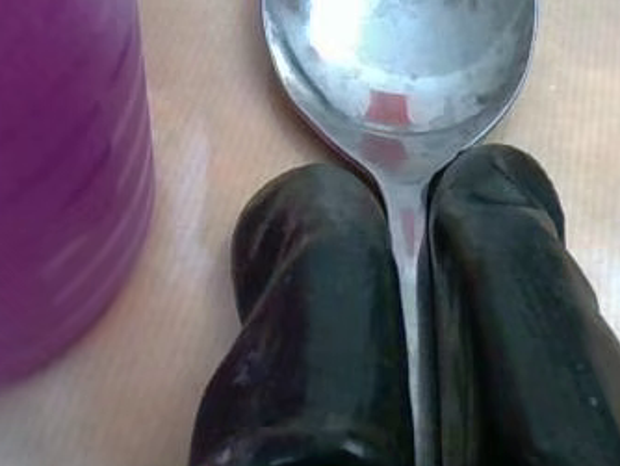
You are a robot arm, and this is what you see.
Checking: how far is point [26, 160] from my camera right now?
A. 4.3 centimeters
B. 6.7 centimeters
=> B.
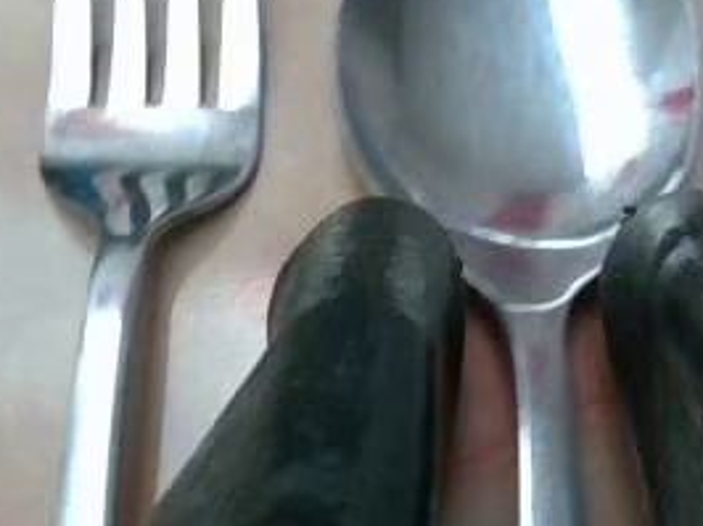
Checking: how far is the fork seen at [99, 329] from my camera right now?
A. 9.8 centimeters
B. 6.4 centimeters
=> A.
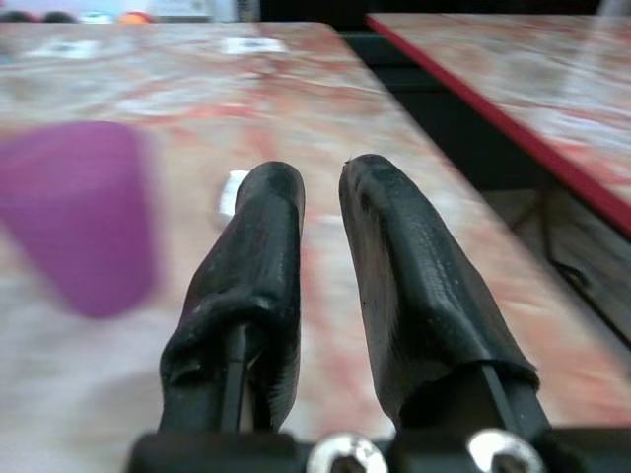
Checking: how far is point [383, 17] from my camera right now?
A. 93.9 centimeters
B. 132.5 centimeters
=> A.
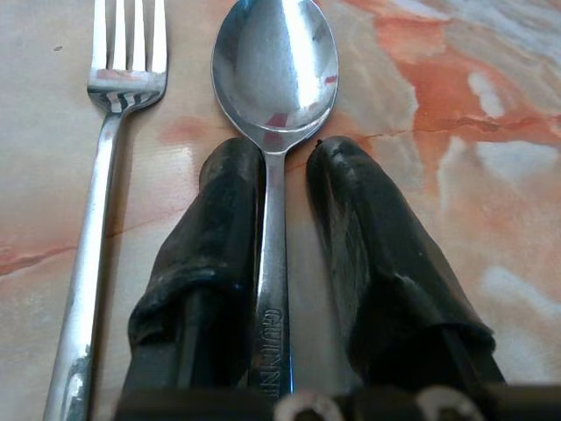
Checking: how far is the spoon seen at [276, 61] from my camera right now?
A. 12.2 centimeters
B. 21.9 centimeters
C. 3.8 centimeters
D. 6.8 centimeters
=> A.
